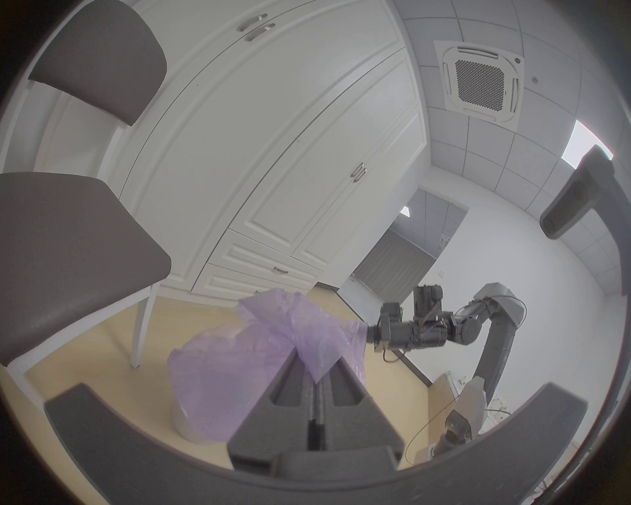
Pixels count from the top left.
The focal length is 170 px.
Q1. How far away from the viewer does the spot at pixel column 320, row 136 sit?
a. 0.625 m b. 1.191 m
A1. a

Q2. Please identify which of the spot at pixel column 208, row 178 and the spot at pixel column 336, row 312 is nearest the camera.
a. the spot at pixel column 336, row 312 b. the spot at pixel column 208, row 178
A2. b

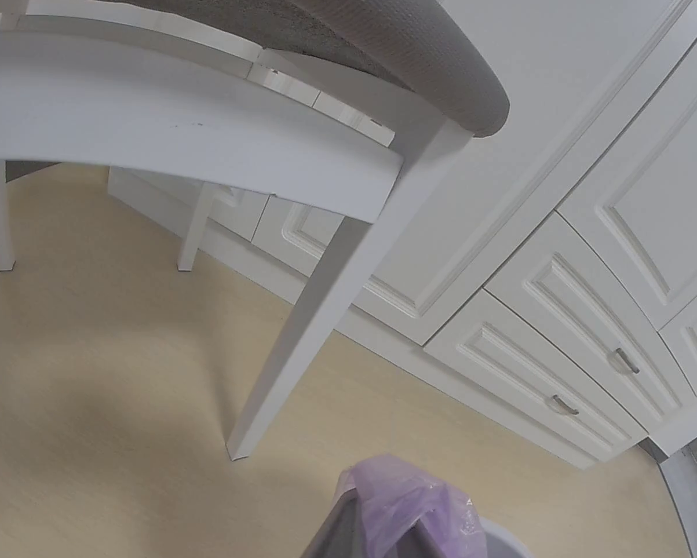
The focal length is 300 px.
Q3. How far away from the viewer does the spot at pixel column 344, row 246 sit?
a. 0.354 m b. 0.183 m
A3. b

Q4. Please identify which of the spot at pixel column 503, row 547 and the spot at pixel column 503, row 408 is nearest the camera.
a. the spot at pixel column 503, row 408 b. the spot at pixel column 503, row 547
A4. b

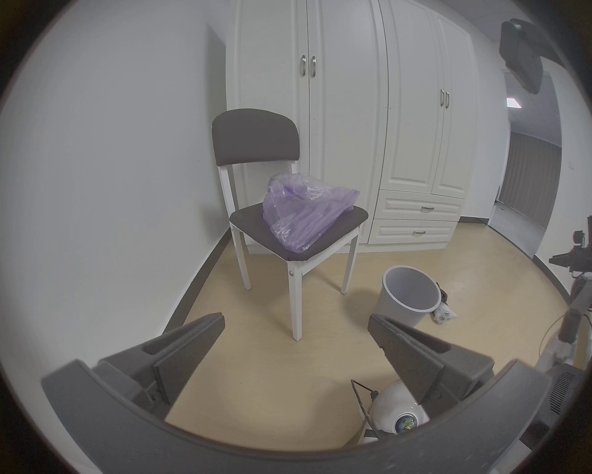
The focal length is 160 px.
Q5. How far away from the viewer does the spot at pixel column 276, row 122 sit?
a. 2.660 m b. 0.561 m c. 1.222 m
A5. b

Q6. Please identify which of the spot at pixel column 199, row 146 and the spot at pixel column 402, row 242 is nearest the camera.
a. the spot at pixel column 402, row 242 b. the spot at pixel column 199, row 146
A6. b

